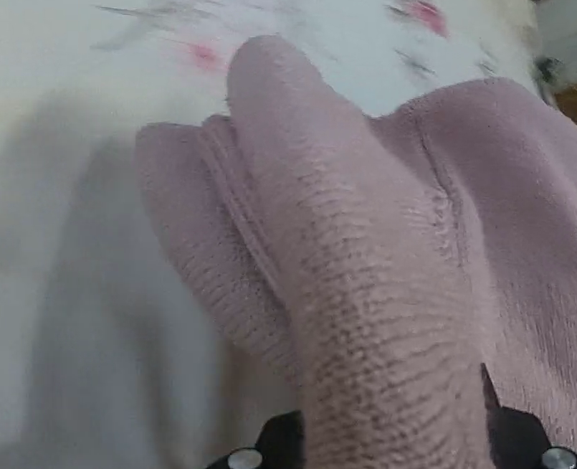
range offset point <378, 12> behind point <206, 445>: 12.4 inches.
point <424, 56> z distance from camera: 20.9 inches.
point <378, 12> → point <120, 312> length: 18.5 inches.
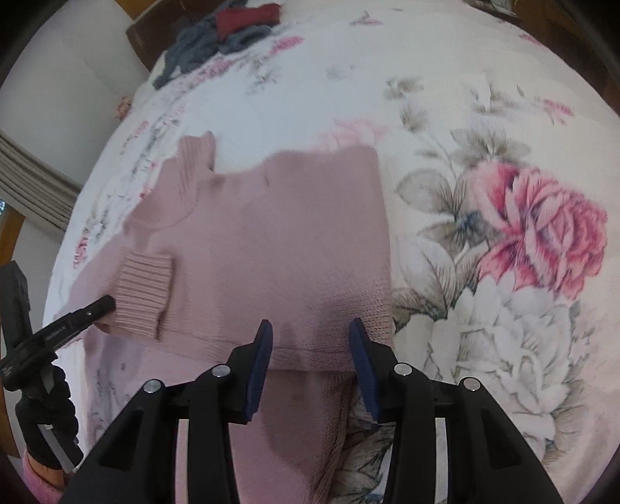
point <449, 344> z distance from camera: 4.2 inches.
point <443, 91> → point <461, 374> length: 9.3 inches.
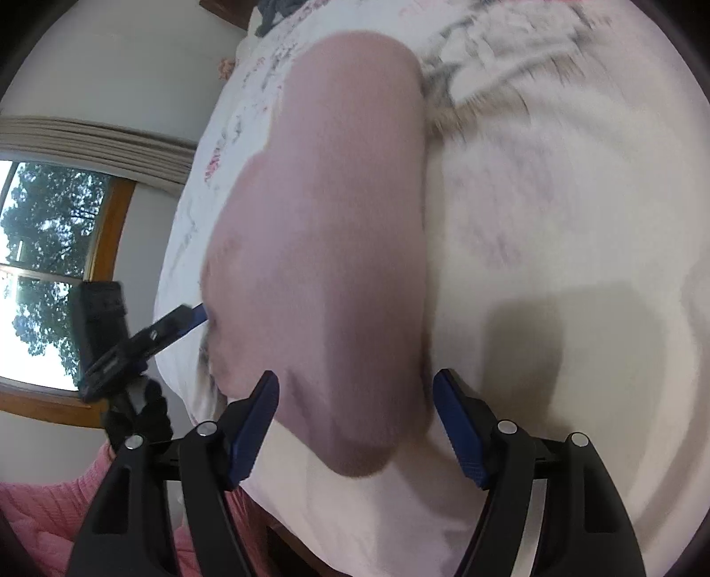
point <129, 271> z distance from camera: 41.8 inches.
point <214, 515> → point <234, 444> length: 1.2 inches.
